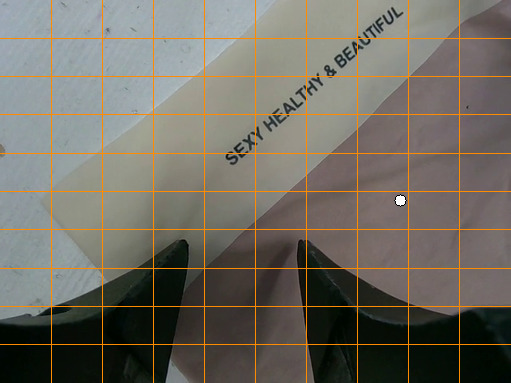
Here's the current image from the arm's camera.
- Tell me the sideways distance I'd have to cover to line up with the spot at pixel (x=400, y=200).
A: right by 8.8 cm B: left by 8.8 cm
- A
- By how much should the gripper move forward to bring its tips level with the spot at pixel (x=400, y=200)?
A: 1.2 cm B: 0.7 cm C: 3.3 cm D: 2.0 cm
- C
